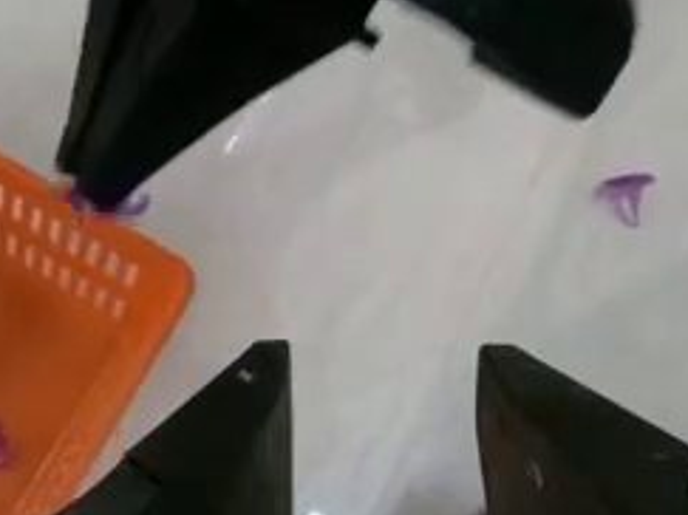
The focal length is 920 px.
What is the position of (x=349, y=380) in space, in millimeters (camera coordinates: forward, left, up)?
(350, -2, -46)

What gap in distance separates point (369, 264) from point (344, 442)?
72mm

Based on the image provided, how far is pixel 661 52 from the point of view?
455mm

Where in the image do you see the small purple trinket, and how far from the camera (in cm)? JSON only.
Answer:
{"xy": [106, 202], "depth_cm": 22.8}

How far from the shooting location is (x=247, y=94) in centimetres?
22.0

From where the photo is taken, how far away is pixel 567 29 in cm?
16.2

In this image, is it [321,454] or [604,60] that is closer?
[604,60]

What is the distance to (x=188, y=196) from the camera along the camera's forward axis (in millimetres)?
356

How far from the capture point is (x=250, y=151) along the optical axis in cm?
37.1

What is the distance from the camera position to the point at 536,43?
0.520 ft

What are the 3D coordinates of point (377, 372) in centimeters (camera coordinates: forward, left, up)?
(35.5, -1.2, -4.4)

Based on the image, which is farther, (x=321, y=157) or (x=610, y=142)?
(x=610, y=142)

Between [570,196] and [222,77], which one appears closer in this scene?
[222,77]

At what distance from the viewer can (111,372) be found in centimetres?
30.3

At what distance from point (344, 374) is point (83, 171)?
0.157 m

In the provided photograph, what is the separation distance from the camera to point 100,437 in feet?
0.860

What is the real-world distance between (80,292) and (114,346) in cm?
2.2

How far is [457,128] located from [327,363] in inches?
4.89
